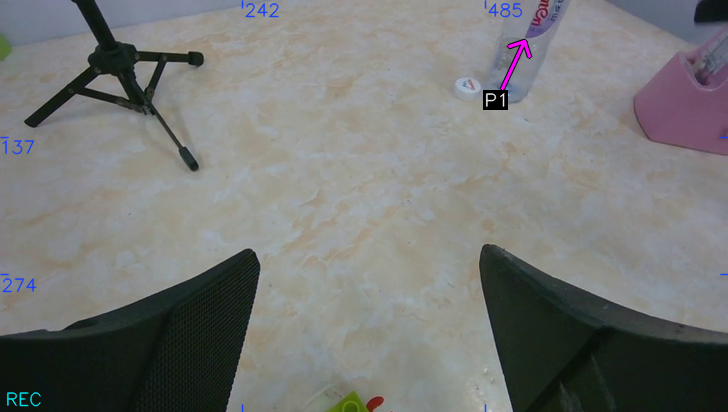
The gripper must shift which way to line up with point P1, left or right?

Right

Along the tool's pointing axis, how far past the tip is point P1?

11.9in

